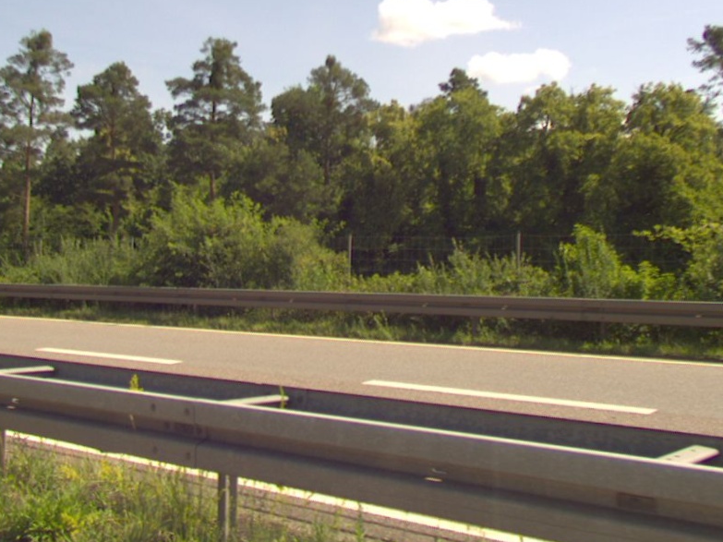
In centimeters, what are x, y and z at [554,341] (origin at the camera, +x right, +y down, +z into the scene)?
(265, 95, 1339)

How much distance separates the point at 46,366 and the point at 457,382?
5264mm

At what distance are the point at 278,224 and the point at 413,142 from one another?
42984 millimetres

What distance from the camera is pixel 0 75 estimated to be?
70389mm

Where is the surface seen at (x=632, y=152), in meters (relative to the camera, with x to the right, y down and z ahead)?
(15.66, -6.79, 56.35)

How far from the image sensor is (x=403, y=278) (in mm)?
16264

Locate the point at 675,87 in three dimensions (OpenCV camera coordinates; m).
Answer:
(18.74, -10.87, 58.49)

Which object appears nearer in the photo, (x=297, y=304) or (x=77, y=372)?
(x=77, y=372)

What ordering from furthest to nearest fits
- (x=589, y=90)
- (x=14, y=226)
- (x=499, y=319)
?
(x=14, y=226) > (x=589, y=90) > (x=499, y=319)

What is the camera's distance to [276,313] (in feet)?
55.0

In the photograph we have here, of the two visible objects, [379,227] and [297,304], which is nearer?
[297,304]

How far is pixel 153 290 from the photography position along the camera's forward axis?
58.8 ft

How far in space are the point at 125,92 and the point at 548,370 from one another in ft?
205

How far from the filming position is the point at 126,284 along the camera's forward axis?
19.6 meters

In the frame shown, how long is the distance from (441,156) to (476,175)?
2.60 m

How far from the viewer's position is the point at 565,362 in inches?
458

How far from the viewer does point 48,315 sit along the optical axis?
1983 cm

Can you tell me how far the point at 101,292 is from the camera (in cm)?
1884

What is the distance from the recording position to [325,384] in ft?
32.4

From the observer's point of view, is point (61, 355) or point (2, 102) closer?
point (61, 355)

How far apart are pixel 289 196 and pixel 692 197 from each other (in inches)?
972

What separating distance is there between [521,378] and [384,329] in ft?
17.6

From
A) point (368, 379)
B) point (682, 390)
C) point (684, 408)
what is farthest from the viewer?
point (368, 379)
